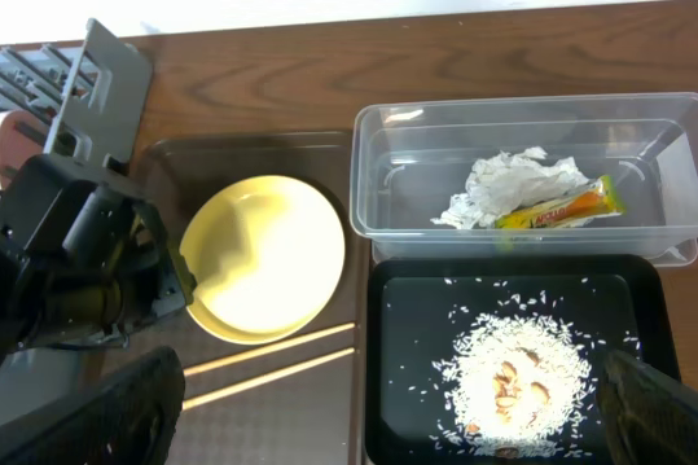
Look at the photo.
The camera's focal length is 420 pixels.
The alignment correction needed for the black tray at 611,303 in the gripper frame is 22.1 centimeters right and 16.4 centimeters down.
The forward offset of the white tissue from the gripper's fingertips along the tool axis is 35.1 centimeters.
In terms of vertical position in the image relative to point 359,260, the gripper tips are further down.
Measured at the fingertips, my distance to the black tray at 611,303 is 38.8 centimeters.
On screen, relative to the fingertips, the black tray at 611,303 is higher.
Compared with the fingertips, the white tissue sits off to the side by 12.9 centimeters right.
